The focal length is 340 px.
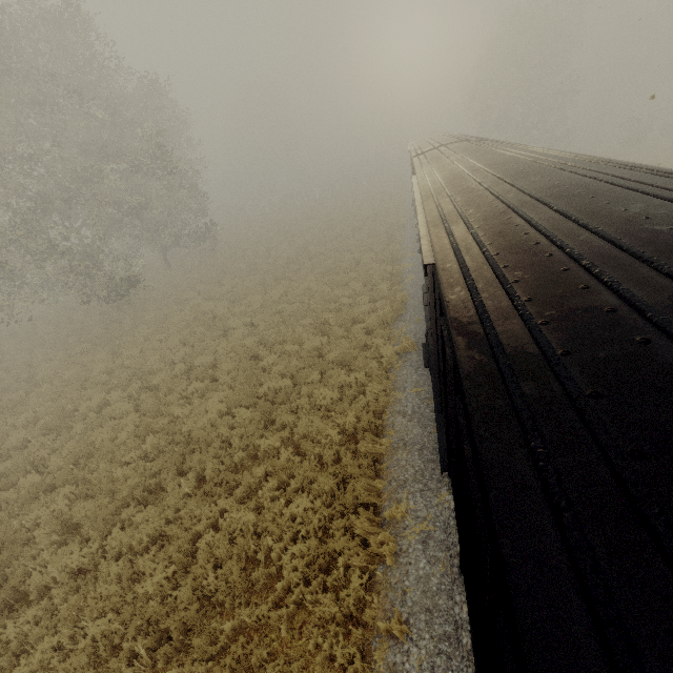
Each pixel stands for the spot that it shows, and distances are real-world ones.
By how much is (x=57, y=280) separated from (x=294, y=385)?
20.8 meters

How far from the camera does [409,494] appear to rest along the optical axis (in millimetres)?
6746

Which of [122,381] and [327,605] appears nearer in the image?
[327,605]

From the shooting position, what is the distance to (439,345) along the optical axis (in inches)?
218

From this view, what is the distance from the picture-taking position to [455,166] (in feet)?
27.6

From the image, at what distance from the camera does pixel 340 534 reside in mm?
6523

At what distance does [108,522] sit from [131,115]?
77.9 feet

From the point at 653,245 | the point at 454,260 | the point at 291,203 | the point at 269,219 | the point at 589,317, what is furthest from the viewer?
the point at 291,203

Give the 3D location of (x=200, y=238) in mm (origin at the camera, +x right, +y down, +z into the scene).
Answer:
(-11072, -7994, 27359)

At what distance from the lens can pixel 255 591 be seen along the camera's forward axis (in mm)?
6273

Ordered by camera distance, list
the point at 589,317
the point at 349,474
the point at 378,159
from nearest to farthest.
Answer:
the point at 589,317 < the point at 349,474 < the point at 378,159

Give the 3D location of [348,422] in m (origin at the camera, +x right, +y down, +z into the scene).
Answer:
(0.32, 2.24, 8.81)

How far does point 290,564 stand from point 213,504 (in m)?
2.47

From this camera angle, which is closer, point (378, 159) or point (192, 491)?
point (192, 491)

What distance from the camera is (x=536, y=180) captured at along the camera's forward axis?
4969 mm

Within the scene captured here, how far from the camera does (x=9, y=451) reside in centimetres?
1118

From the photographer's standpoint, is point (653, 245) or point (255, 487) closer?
point (653, 245)
